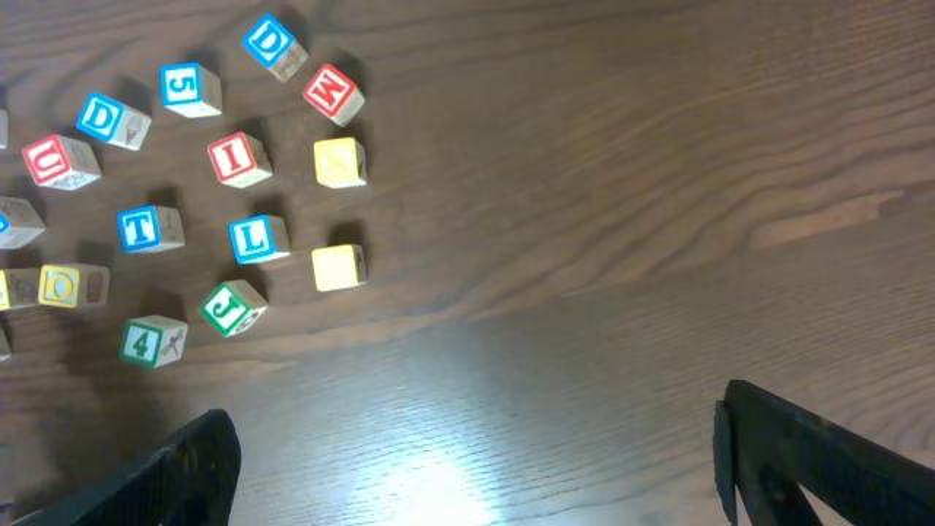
### If I wanted my jaws lined up with the red-lettered cube at pixel x=60, y=159, how far would I slide sideways, in mm? A rough figure will do. Just the number. Use signs: + is right.
-305

### how much do we shift the wrist sideways to center the fingers on the green-framed cube at pixel x=235, y=306
Use mm. A rough figure will do. Just the number. Count right as positive.
-170

### how much further forward from the fingertips to the red-lettered cube at pixel x=60, y=159
Use mm. A rough figure will do. Just the number.
279

### How far must you still advance to be level with the green-framed cube at pixel x=235, y=306, in mm? A rough figure will do. Just the number.
232

